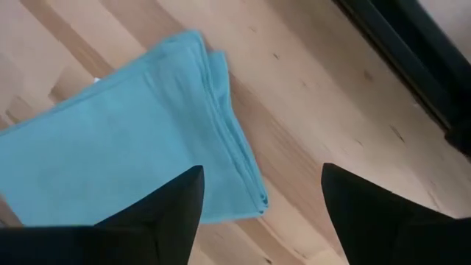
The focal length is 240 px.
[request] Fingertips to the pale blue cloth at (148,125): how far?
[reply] 98 mm
